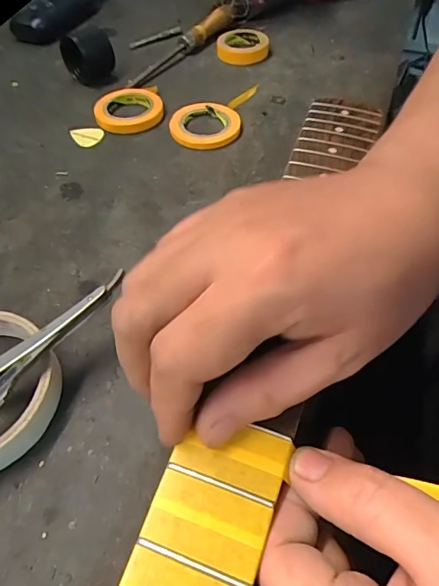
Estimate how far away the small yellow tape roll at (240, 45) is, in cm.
44.2
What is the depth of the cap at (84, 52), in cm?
40.9
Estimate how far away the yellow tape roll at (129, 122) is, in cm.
37.7
